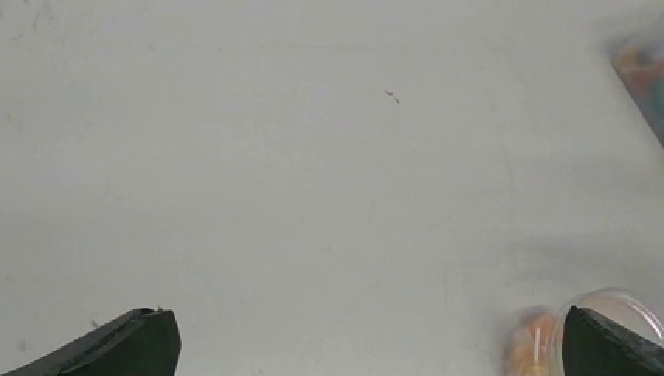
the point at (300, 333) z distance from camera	37.9 cm
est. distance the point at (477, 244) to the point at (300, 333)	13.1 cm
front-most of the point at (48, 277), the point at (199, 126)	the point at (48, 277)
